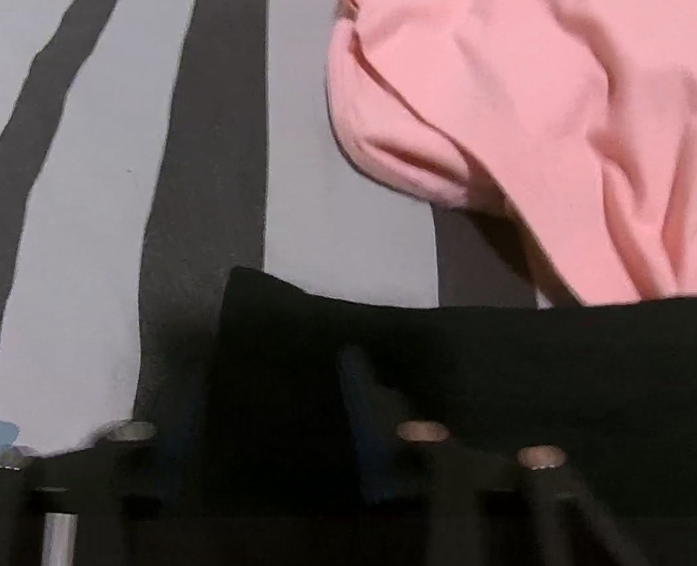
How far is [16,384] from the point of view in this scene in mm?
86

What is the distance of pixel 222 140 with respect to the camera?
0.407 feet

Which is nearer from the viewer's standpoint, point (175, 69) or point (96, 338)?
point (96, 338)

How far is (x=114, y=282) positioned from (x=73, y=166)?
0.05m

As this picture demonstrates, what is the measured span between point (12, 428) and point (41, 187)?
0.08m

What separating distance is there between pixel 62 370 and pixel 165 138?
0.273 feet

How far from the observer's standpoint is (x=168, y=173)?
117 millimetres

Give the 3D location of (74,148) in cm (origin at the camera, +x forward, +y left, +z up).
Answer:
(11.5, 9.6, 4.7)

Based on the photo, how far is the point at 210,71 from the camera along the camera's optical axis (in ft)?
0.44

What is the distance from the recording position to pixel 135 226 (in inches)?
4.31

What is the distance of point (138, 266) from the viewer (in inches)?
4.14

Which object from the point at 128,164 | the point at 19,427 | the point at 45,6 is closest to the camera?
the point at 19,427

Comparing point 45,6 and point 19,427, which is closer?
point 19,427

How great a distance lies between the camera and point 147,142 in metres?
0.12

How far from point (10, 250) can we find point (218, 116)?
8.6cm

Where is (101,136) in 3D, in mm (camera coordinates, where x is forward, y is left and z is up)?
(118, 86, 51)

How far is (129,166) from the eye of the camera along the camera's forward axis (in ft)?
0.38
